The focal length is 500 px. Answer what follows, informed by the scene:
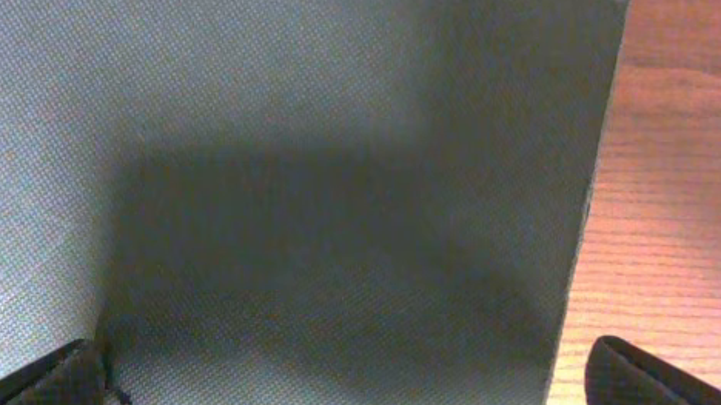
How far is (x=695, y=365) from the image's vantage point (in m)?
0.20

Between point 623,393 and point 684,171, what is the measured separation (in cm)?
14.2

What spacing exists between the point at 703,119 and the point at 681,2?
0.146 feet

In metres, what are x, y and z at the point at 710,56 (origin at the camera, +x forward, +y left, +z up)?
(0.191, -0.131, 0.055)

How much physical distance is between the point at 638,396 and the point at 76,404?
0.308 feet

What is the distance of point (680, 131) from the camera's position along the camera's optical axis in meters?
0.19

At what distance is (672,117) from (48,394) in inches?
8.32

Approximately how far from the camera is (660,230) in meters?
0.19

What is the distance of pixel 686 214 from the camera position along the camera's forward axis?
7.62 inches

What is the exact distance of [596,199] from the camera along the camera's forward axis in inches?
7.51

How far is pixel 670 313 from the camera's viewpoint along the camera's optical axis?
195mm

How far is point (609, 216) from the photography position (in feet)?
0.63

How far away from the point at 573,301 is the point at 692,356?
5.2 cm

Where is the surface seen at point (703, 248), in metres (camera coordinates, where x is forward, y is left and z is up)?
(0.195, -0.130, -0.017)

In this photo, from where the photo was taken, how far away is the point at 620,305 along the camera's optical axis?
0.19 m

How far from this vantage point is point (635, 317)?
194 millimetres

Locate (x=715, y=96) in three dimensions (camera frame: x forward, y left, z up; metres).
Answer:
(0.192, -0.133, 0.040)
